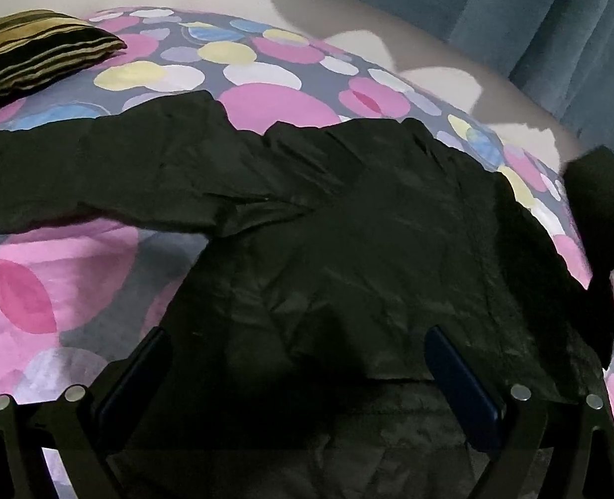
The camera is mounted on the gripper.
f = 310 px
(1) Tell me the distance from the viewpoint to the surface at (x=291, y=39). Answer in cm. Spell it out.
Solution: fifty-six centimetres
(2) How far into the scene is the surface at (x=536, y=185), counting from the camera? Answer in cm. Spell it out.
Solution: fifty-four centimetres
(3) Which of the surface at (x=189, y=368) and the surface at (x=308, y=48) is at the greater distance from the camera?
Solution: the surface at (x=308, y=48)
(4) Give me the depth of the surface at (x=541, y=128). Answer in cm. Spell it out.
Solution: sixty-nine centimetres
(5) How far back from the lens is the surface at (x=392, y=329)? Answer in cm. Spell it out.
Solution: nineteen centimetres
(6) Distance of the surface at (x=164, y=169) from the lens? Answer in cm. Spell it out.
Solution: nineteen centimetres
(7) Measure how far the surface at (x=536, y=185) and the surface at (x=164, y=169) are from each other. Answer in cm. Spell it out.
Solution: seventy-one centimetres
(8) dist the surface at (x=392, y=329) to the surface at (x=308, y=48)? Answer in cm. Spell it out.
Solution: sixty centimetres
